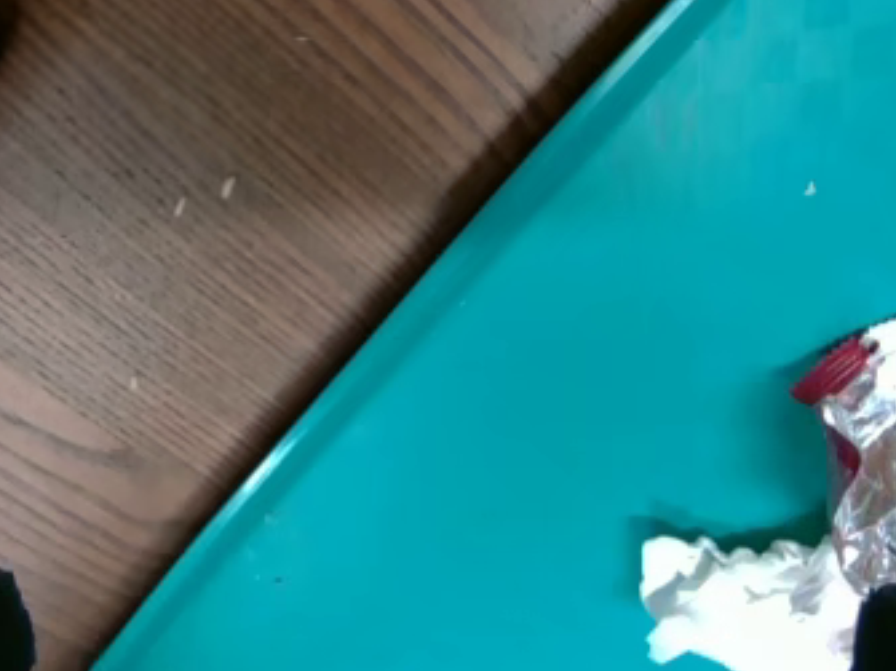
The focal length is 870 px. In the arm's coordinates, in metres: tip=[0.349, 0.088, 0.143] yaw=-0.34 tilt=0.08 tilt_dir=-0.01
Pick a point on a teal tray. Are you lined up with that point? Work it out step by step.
Teal tray: pixel (873, 143)
Where the gripper would land: (401, 201)
Offset right in the image ≈ 0.125 m
Offset up in the image ≈ 0.017 m
Image right, in the arm's axes = (cos(yaw), sin(yaw)) = (cos(-0.34), sin(-0.34)) = (0.943, -0.333)
Image up, in the arm's axes = (-sin(yaw), cos(yaw)) = (0.333, 0.943)
Move = offset right × image right + offset up × image up = 0.125 × (0.943, -0.333) + 0.017 × (0.333, 0.943) = (0.124, -0.026) m
Target = tip + move = (0.349, 0.088) + (0.124, -0.026) = (0.473, 0.062) m
Length of the move = √(0.124² + (-0.026)²) = 0.127 m
Lined up (within 0.02 m)? 0.127 ≥ 0.02, so no
